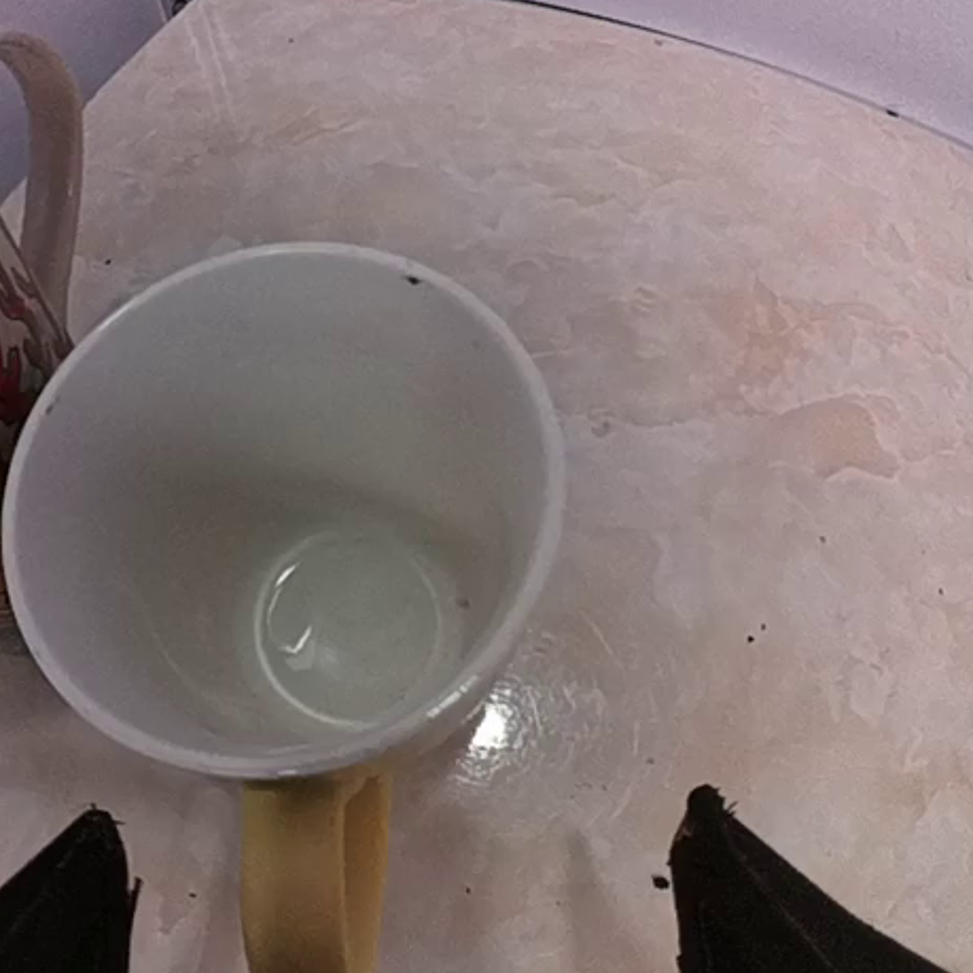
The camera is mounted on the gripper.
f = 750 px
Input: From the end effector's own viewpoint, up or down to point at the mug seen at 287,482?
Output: Up.
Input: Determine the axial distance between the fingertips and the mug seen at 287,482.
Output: 3.5 in.
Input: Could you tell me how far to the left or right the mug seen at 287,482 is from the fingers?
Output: 1.0 in left.
